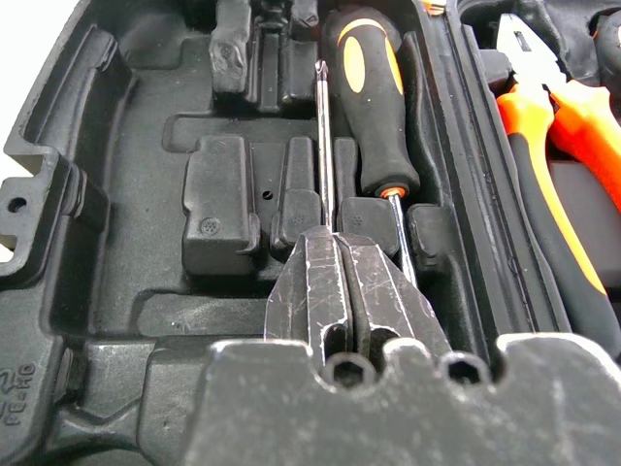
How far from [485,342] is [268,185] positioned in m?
0.080

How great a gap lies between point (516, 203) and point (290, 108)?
0.090m

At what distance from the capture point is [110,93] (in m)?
0.147

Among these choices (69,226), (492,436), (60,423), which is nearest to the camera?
(492,436)

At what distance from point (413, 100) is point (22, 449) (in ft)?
0.502

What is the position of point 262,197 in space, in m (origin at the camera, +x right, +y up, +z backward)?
(-0.015, 0.011, -0.127)

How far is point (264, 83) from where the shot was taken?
160 millimetres

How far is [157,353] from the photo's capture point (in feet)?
0.304

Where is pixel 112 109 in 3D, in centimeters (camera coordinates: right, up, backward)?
(-7.6, 4.7, -14.8)

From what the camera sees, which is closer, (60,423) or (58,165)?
(60,423)

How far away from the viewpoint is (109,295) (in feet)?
0.386

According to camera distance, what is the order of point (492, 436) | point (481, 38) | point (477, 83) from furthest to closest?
point (481, 38) → point (477, 83) → point (492, 436)

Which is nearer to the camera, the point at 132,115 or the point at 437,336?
the point at 437,336

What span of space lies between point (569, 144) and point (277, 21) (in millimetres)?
130

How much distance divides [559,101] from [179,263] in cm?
15.2

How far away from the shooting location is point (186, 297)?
11.9cm

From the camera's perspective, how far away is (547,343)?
0.165ft

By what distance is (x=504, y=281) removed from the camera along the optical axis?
4.15 inches

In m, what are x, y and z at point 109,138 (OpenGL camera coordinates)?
(-0.075, 0.035, -0.144)

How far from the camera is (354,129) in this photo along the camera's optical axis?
139 mm

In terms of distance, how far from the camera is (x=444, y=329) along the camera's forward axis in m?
0.110

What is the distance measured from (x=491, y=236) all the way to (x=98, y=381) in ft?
0.374

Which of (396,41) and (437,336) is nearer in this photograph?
(437,336)
